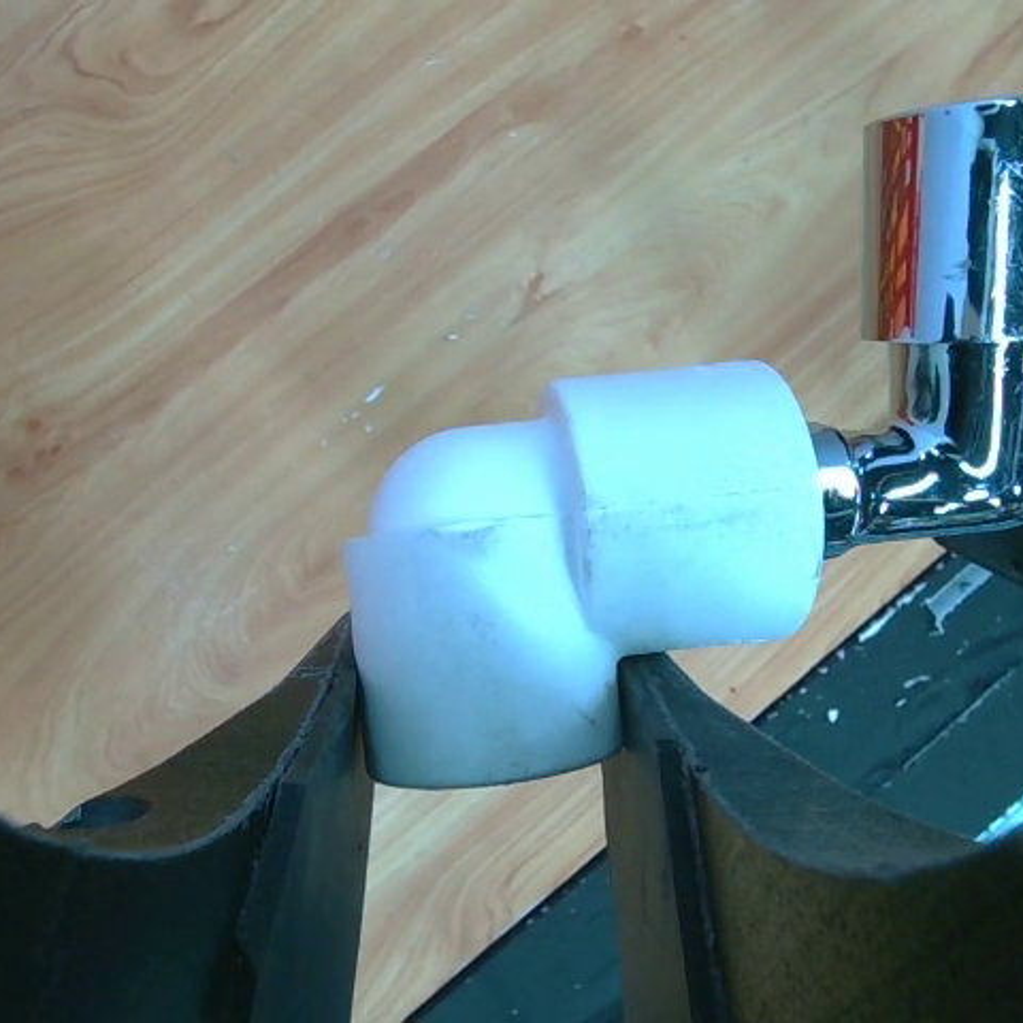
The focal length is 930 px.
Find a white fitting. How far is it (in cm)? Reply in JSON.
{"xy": [595, 533], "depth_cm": 10.4}
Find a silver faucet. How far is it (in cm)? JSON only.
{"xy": [996, 180], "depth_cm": 10.8}
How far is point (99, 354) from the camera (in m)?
0.34
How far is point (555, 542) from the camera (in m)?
0.11
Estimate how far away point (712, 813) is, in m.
0.07
